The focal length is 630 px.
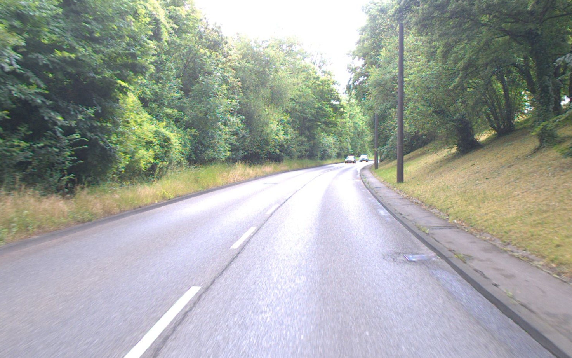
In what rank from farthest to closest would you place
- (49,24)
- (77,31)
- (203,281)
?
(77,31), (49,24), (203,281)

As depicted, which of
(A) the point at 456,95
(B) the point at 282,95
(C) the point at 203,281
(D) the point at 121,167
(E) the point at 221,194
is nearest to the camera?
(C) the point at 203,281

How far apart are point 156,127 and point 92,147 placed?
7.52 meters

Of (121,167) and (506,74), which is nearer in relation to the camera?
(121,167)

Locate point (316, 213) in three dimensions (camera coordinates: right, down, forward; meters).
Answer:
(0.81, 0.88, 16.72)

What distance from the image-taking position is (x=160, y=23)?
27608 millimetres

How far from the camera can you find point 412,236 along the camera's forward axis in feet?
39.4

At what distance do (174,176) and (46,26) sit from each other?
34.5 feet

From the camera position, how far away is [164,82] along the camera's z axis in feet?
89.2

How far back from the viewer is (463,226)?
41.4 feet

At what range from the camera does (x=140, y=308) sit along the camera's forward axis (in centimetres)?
643

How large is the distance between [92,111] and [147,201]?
9.15 feet

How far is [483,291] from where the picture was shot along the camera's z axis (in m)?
7.14

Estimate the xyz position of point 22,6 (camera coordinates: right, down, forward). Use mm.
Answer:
(-4463, -2797, 10787)

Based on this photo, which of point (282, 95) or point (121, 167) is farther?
point (282, 95)

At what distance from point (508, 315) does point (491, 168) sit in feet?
50.9

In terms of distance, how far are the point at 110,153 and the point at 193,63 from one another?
49.9 ft

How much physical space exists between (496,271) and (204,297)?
363cm

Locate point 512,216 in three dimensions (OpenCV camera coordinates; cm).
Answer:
(431, 68, 1174)

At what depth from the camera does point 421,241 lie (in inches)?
448

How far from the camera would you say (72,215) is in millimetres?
12933

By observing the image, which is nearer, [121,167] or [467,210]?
[467,210]

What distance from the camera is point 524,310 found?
19.4ft
